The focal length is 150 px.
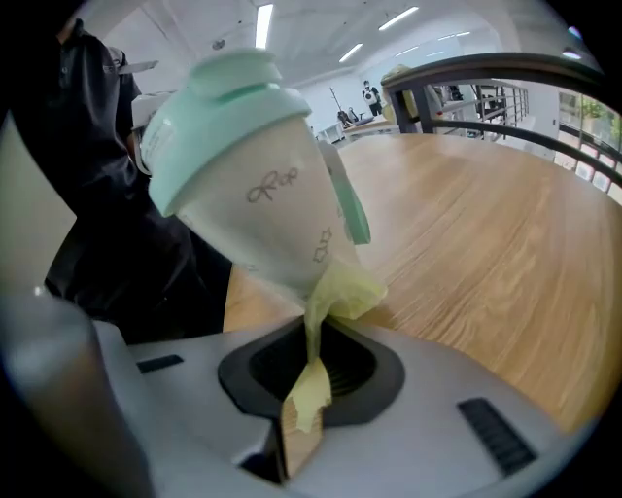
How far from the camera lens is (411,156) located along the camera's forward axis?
1.067ft

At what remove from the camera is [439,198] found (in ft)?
0.617

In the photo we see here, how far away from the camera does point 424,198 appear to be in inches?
8.06

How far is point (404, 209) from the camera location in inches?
8.31

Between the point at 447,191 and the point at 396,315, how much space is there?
224mm

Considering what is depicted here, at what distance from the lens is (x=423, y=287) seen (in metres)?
0.128

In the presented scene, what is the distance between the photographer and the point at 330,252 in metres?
0.103

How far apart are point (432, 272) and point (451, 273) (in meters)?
0.020

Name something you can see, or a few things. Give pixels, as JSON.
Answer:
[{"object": "yellow cloth", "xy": [340, 291]}, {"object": "mint strap", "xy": [351, 210]}, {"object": "lid", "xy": [228, 91]}]

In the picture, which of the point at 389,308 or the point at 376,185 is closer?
the point at 389,308

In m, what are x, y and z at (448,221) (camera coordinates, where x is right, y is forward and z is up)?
(0.179, 0.157, 0.032)

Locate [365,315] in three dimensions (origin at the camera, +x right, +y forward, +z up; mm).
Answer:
(52, 139, -74)

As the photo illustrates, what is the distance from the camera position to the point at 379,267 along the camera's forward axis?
168mm

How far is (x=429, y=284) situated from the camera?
0.126 meters

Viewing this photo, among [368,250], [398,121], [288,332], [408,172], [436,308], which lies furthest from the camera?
[398,121]

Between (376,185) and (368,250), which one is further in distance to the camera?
(376,185)

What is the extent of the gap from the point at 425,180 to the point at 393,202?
9.3cm

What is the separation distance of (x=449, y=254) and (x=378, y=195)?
0.584 feet
